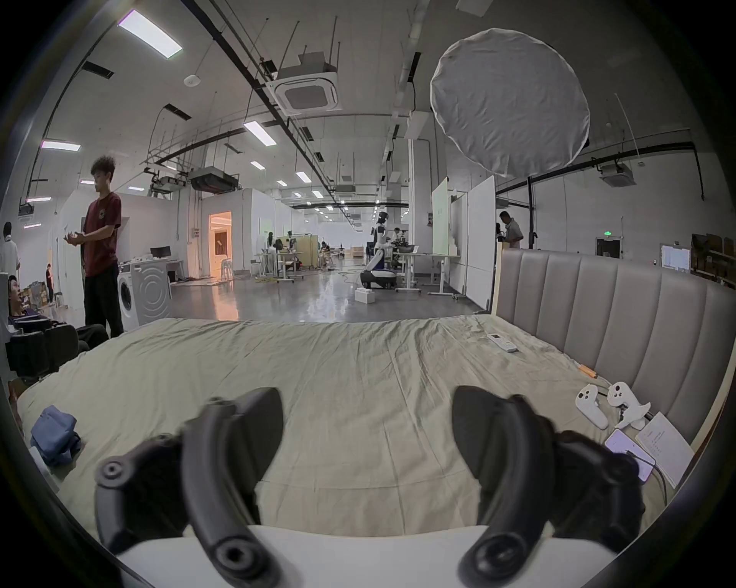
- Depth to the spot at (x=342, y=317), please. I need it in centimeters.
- 264.9 centimeters.
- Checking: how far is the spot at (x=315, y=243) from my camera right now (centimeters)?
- 716.7 centimeters.
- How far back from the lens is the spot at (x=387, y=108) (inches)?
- 182.5 inches.
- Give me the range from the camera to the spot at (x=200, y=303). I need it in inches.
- 131.0 inches.
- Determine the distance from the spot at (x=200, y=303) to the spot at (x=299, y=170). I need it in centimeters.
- 562.6 centimeters.
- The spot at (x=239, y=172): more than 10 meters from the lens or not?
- No.
